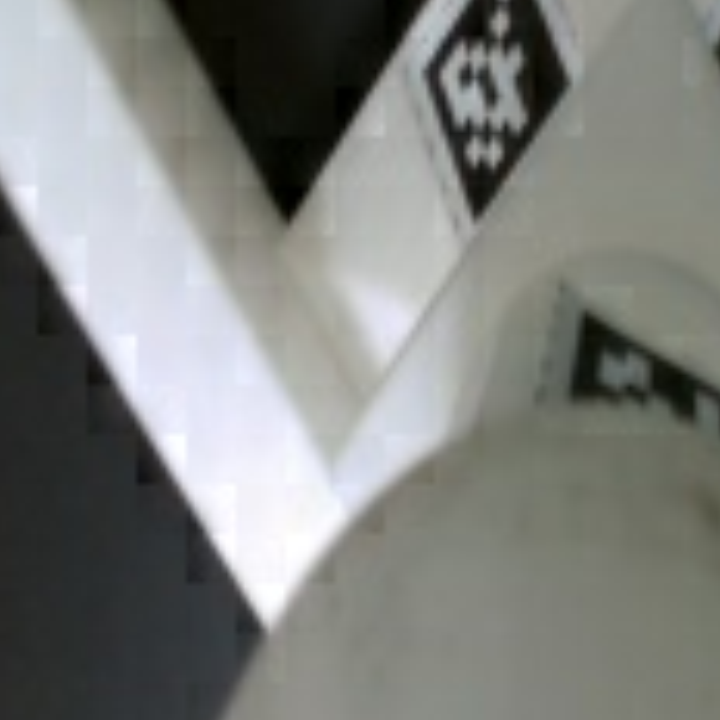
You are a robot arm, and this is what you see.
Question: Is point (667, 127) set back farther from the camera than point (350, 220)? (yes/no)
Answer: no

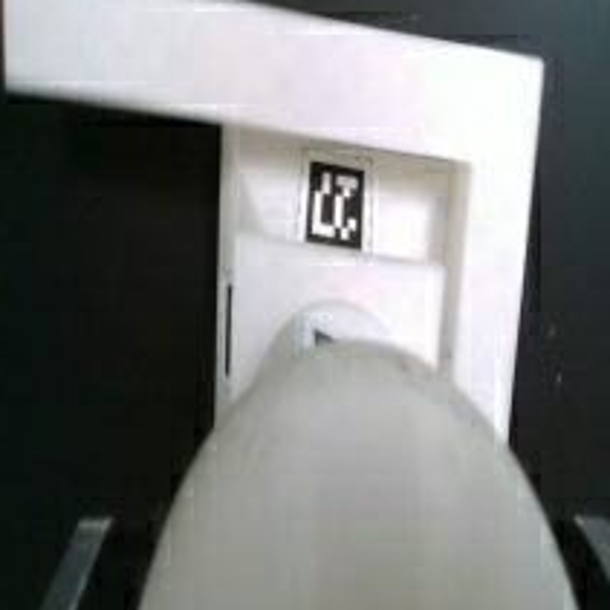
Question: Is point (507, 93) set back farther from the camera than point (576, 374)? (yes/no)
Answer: no

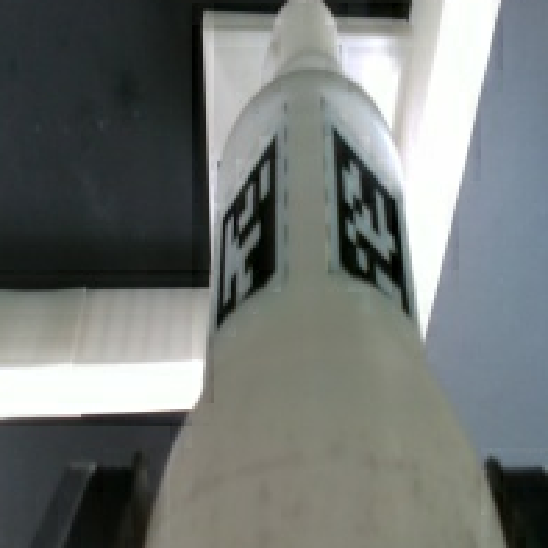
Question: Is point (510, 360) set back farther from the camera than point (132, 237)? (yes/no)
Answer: yes

